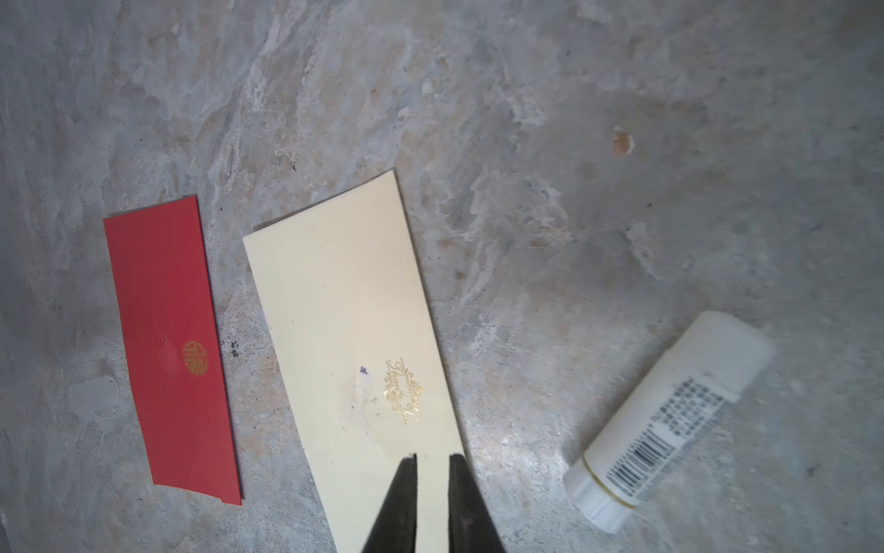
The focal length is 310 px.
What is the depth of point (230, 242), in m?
0.216
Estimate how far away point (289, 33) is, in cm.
18.0
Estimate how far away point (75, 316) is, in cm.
30.2
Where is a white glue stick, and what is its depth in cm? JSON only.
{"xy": [701, 375], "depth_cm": 11.3}
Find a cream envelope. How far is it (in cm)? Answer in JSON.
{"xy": [333, 261], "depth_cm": 18.5}
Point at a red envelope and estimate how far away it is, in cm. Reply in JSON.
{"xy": [154, 237], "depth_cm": 24.2}
